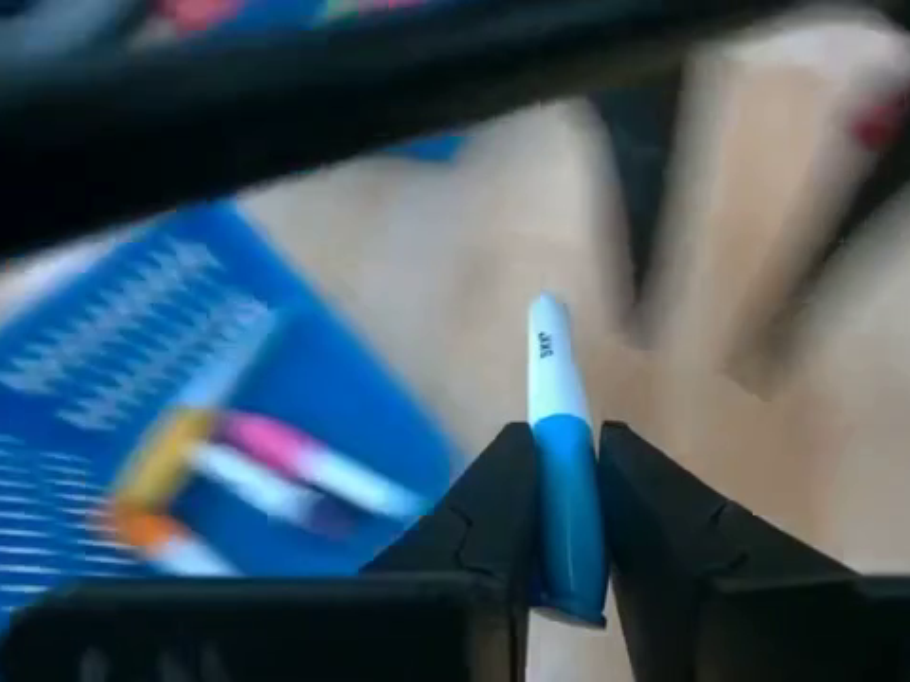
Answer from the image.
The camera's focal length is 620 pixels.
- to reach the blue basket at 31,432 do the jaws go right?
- Nope.
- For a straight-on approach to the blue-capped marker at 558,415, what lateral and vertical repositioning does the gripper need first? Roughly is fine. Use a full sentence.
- 0 cm to the left and 1 cm up should do it.
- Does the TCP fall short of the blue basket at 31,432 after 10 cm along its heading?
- Nope.
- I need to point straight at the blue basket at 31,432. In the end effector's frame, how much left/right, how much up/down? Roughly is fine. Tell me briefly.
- Shift 17 cm to the left and 4 cm down.
